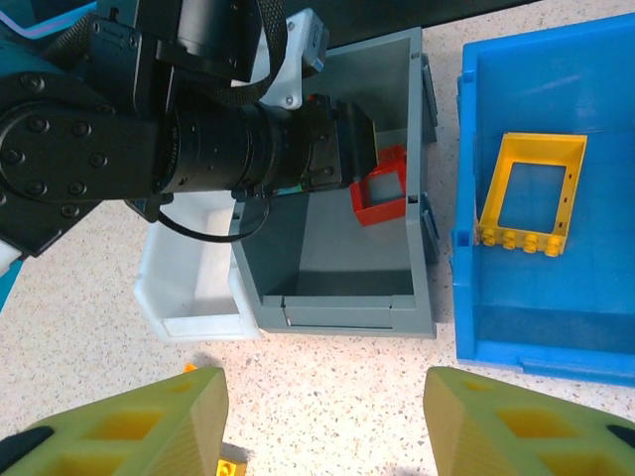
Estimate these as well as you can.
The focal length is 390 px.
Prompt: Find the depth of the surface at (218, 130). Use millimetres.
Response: Around 198 millimetres.

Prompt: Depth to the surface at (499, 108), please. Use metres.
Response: Around 0.339 metres.

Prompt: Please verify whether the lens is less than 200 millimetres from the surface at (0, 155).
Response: Yes.

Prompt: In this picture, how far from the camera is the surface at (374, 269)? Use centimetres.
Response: Around 37.6 centimetres.

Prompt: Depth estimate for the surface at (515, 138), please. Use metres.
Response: Around 0.340 metres.

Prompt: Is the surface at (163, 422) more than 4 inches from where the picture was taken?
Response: No.

